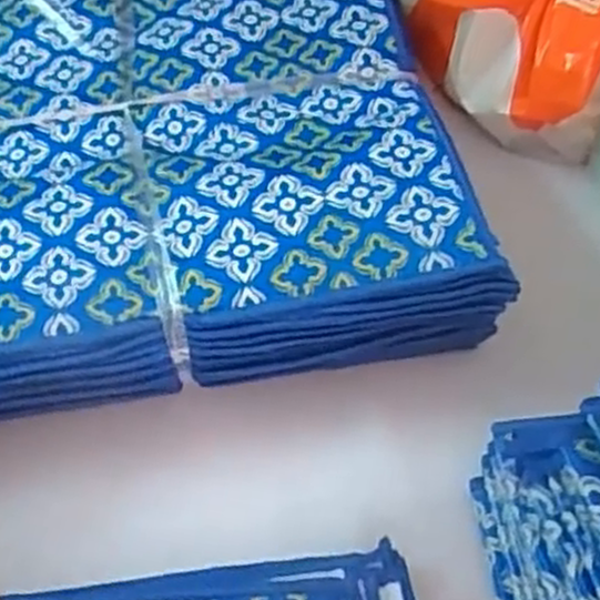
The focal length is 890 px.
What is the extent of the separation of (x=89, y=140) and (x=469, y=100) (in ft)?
0.67

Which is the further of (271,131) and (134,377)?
(271,131)

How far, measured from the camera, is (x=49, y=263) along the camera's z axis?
1.296ft

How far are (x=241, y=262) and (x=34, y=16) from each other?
8.86 inches

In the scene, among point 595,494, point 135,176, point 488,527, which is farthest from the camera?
point 135,176

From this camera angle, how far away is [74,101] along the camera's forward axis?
1.526 feet

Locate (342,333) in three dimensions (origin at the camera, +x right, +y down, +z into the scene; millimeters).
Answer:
(18, 14, 386)

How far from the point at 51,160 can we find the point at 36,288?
88 mm

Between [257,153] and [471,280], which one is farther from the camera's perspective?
[257,153]

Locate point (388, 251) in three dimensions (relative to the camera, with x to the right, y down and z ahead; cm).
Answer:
(3.8, -2.1, 38.8)

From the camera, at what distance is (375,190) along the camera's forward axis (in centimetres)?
40.6

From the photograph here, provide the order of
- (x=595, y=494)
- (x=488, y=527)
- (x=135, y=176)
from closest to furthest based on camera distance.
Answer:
1. (x=595, y=494)
2. (x=488, y=527)
3. (x=135, y=176)

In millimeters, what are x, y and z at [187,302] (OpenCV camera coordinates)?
(-49, 1, 387)

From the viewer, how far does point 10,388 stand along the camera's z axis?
387 millimetres

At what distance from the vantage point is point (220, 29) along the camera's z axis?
1.608 feet

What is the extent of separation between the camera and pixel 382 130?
43.3cm

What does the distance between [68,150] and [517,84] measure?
23.2 cm

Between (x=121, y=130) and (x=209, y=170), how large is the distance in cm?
6.0

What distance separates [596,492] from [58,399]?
0.761ft

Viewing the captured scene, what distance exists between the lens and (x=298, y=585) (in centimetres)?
36.5

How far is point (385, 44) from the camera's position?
0.47m

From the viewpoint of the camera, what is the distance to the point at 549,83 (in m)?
0.44

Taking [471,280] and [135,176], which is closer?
[471,280]
